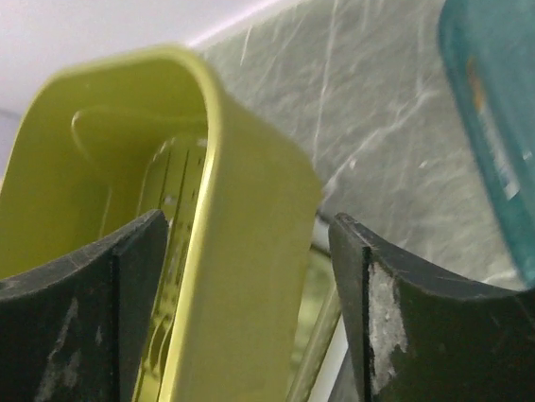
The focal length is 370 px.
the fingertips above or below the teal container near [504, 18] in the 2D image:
Below.
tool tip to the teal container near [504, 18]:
36.9cm.
